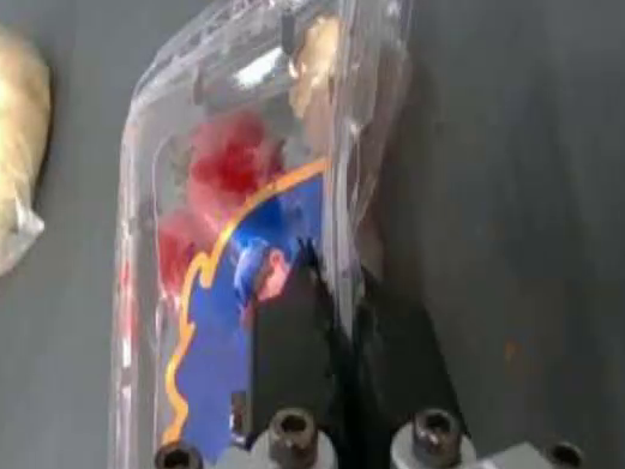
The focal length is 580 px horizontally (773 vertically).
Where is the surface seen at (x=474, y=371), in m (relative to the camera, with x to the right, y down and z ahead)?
(0.037, 0.023, 0.133)

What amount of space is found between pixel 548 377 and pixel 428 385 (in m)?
0.036

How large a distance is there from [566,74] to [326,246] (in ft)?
0.204

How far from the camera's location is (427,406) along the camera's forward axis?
0.328 ft

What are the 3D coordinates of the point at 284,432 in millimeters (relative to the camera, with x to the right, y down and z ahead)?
(-4, 23, 90)

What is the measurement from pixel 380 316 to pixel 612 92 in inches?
2.48

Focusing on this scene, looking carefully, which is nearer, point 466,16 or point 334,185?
point 334,185

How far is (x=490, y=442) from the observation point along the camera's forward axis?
12.8 cm

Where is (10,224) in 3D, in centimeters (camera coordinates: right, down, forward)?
(-13.1, -0.3, 24.5)

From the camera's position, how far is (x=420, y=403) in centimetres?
10.0

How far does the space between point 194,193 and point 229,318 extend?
0.091 ft

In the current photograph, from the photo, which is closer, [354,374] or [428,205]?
[354,374]

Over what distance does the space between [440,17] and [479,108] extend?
2.5cm

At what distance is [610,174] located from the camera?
0.418ft

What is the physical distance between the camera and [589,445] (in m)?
0.118

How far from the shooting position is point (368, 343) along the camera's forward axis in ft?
0.363

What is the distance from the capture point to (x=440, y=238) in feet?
0.478

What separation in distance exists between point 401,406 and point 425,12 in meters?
0.094

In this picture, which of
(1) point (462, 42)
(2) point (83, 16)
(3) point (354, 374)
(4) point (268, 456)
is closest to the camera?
(4) point (268, 456)

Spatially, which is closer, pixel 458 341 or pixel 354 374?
pixel 354 374

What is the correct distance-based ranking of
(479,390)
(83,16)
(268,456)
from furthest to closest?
(83,16) → (479,390) → (268,456)

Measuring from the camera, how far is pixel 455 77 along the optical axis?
6.04 inches

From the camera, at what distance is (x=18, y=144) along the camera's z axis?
24.5 centimetres
